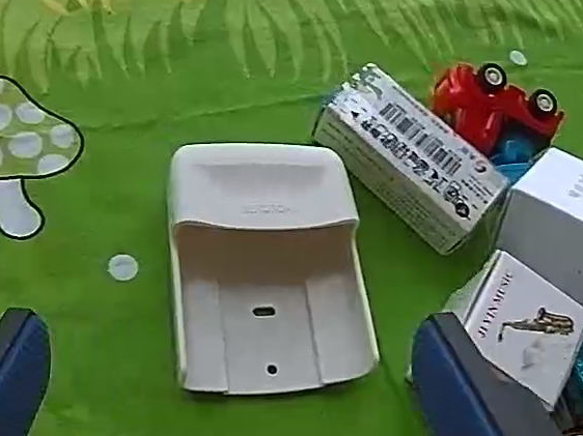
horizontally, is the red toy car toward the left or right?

Right.

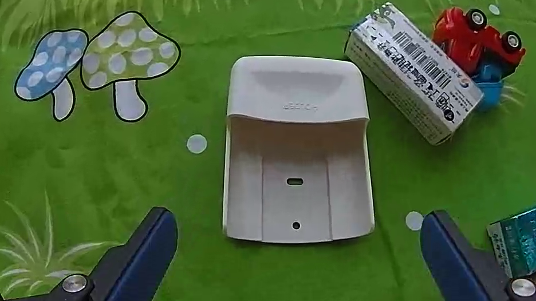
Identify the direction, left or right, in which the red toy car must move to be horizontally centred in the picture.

Left.

